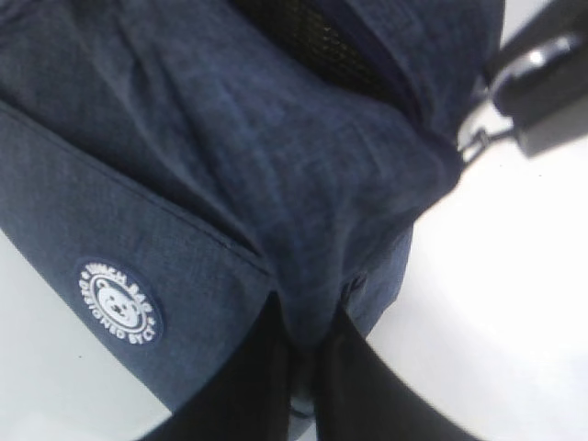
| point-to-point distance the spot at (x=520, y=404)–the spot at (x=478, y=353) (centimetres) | 3.0 |
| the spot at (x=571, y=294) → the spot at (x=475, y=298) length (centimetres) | 6.1 |
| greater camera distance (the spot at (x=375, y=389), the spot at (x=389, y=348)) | spot at (x=389, y=348) |
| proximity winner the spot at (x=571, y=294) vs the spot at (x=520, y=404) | spot at (x=520, y=404) |
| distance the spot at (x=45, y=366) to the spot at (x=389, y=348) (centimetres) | 17.3 |
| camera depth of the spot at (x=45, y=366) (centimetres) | 22.2 |
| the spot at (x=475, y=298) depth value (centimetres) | 26.6 |
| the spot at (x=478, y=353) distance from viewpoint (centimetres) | 24.7 |
